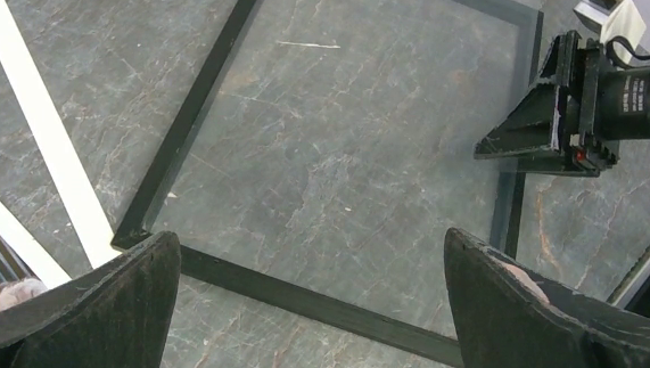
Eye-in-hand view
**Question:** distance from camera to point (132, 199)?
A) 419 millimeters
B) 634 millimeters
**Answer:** A) 419 millimeters

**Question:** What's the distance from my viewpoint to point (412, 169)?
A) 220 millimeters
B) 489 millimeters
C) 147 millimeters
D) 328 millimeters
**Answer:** B) 489 millimeters

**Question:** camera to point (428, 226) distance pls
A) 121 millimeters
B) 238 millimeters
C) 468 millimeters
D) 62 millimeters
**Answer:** C) 468 millimeters

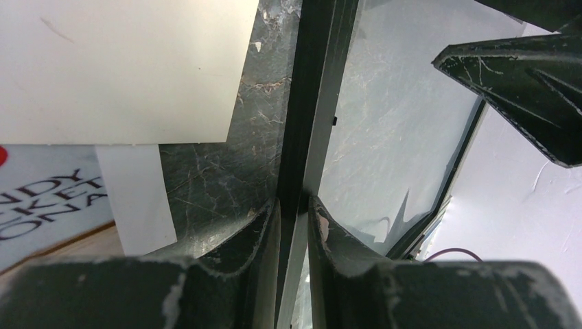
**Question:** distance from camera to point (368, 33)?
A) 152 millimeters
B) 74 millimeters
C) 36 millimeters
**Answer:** A) 152 millimeters

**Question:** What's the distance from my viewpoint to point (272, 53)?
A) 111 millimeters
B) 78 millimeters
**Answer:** A) 111 millimeters

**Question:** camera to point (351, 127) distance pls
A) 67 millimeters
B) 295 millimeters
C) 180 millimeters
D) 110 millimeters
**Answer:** C) 180 millimeters

